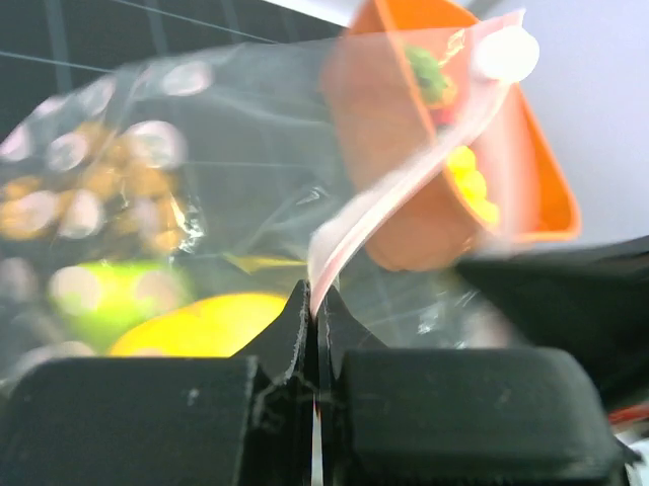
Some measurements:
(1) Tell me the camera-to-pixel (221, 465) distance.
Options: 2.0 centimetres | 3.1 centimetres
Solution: 3.1 centimetres
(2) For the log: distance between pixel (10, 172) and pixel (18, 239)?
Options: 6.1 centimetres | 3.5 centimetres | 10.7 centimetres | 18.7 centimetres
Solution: 6.1 centimetres
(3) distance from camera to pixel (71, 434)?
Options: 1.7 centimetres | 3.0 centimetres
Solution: 3.0 centimetres
